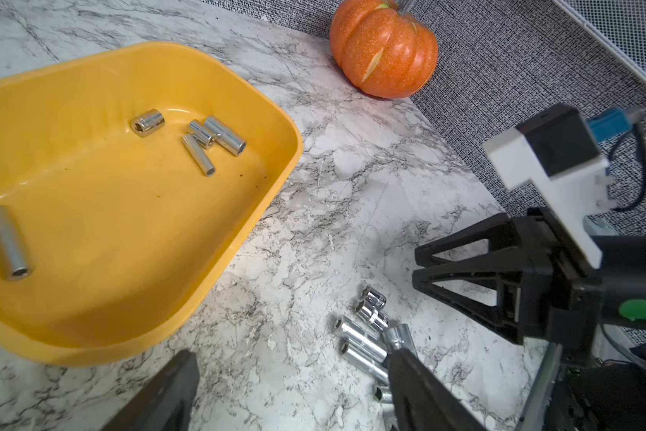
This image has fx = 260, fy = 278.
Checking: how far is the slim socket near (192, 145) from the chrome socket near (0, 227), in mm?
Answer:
I'd say 138 mm.
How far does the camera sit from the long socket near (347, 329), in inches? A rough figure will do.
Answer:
Roughly 8 in from the viewpoint.
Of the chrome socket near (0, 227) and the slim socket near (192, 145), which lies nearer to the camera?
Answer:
I'd say the chrome socket.
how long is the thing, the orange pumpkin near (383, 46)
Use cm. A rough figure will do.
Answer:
I make the orange pumpkin near (383, 46) about 20 cm.
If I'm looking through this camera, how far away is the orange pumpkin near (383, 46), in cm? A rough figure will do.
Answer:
Its depth is about 43 cm.
